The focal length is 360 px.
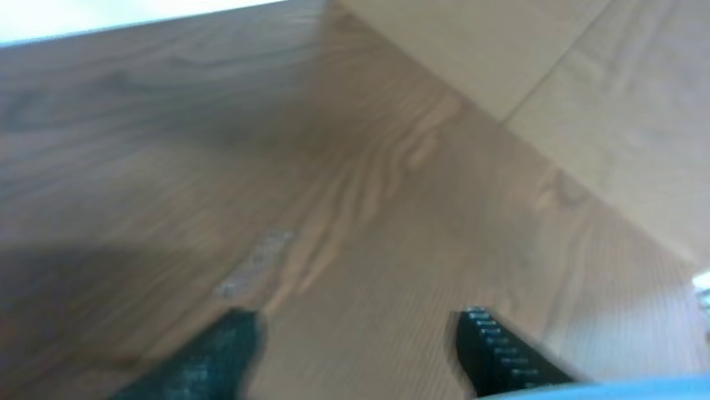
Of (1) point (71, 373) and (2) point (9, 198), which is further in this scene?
(2) point (9, 198)

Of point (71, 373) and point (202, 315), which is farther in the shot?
point (202, 315)

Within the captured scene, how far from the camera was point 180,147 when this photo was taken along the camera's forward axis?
1.086ft

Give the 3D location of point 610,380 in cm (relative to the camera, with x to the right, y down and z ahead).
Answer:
(26.2, 18.7, 37.0)

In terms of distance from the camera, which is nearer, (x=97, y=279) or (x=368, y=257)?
(x=97, y=279)

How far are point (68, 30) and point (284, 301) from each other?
351 millimetres

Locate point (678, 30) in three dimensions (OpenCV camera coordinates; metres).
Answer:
(0.414, -0.219, 0.461)

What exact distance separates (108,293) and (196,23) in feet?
1.21

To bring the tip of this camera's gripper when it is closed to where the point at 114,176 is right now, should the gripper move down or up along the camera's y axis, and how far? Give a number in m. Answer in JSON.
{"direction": "up", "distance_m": 0.053}

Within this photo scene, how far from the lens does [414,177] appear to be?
1.455ft

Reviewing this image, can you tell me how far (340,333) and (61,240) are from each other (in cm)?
20.8

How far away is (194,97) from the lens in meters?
0.38

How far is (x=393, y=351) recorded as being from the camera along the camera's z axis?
293 millimetres

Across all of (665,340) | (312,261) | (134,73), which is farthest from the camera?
(665,340)

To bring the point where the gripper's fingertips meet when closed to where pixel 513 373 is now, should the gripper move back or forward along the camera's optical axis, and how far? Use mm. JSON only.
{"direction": "back", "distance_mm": 32}

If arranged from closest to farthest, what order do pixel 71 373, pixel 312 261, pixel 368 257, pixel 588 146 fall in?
pixel 71 373
pixel 312 261
pixel 368 257
pixel 588 146

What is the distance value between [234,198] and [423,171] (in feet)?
0.79

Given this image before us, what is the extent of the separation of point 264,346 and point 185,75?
0.991 ft

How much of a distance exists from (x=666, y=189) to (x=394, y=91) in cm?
45.3

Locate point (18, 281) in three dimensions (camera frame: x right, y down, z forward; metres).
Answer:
(-0.209, 0.050, 0.220)

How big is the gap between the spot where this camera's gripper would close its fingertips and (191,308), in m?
0.20

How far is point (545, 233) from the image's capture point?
485mm

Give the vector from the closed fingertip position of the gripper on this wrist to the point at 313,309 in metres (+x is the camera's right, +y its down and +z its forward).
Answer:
(-0.034, 0.053, 0.192)

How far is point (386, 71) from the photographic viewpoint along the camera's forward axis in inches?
23.04

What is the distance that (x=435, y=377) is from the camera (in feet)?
0.96

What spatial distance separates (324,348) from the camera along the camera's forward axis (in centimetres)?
27.2

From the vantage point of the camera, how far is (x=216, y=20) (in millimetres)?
481
